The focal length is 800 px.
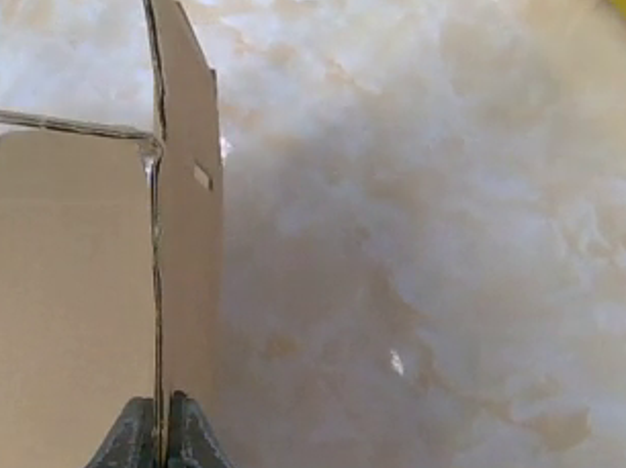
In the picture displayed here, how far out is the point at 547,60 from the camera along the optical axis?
0.347 metres

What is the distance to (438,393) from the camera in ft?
1.052

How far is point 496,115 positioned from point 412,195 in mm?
46

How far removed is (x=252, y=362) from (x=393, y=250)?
7.4cm

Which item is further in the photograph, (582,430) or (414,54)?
(414,54)

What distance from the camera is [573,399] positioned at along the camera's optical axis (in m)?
0.312

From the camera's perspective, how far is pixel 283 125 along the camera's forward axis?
36.0 centimetres

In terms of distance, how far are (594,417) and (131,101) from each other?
0.786 feet

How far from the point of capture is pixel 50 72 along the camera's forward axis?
1.280 feet

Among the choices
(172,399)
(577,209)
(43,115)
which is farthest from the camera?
(43,115)

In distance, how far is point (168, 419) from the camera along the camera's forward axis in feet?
0.423

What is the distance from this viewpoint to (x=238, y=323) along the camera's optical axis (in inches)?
13.42

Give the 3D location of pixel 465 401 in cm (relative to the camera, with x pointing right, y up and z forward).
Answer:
(5.8, -6.5, 31.8)

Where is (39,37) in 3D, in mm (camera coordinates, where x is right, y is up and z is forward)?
(-137, 99, 396)

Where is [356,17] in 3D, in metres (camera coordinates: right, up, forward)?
(0.018, 0.094, 0.366)

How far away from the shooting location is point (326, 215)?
0.347 meters

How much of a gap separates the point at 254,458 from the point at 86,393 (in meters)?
0.075

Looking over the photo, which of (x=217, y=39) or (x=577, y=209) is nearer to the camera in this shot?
(x=577, y=209)

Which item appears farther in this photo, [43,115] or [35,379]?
[43,115]

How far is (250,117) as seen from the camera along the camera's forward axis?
1.195 ft

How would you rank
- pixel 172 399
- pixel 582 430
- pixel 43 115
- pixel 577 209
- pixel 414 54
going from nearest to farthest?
1. pixel 172 399
2. pixel 582 430
3. pixel 577 209
4. pixel 414 54
5. pixel 43 115

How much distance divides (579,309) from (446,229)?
0.191 ft

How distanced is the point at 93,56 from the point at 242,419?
19.1 centimetres
